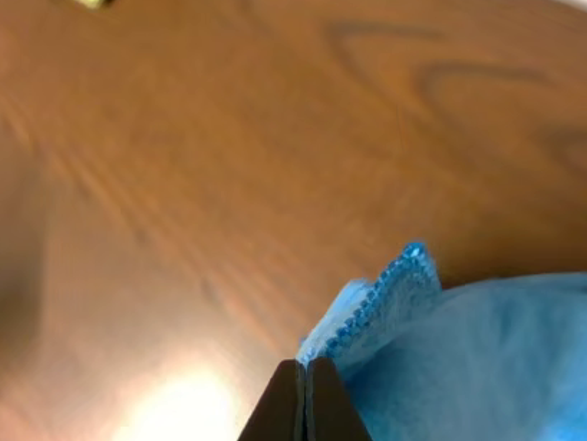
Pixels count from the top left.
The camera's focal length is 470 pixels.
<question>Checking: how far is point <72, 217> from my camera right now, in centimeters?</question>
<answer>Estimated at 43.8 cm.</answer>
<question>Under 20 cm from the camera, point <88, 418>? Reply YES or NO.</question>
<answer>NO</answer>
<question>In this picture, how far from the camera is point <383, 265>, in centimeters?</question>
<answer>Point <383, 265> sits about 34.4 cm away.</answer>
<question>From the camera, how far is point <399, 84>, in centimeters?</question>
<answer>Looks like 37.6 cm.</answer>
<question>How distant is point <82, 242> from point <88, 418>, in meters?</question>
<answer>That's roughly 0.153 m.</answer>
